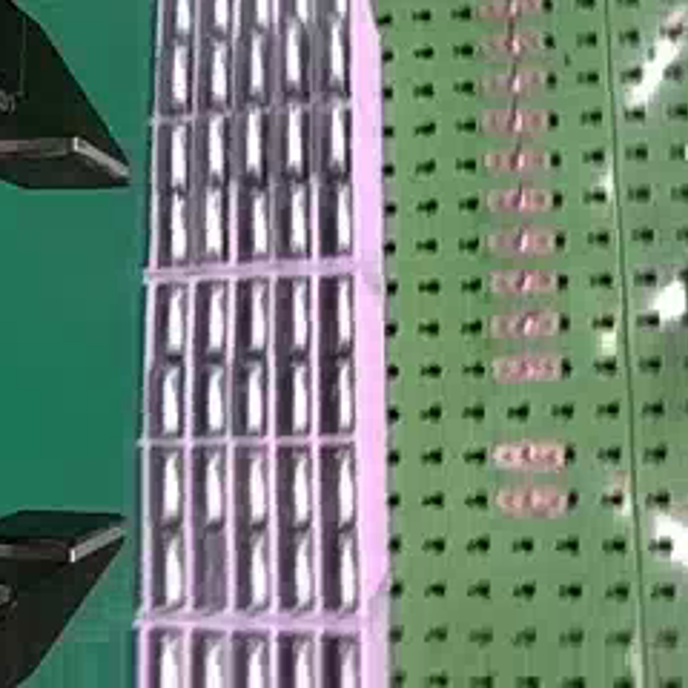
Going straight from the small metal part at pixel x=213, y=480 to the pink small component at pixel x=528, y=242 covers 435 mm.
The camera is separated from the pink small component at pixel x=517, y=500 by 697 mm.
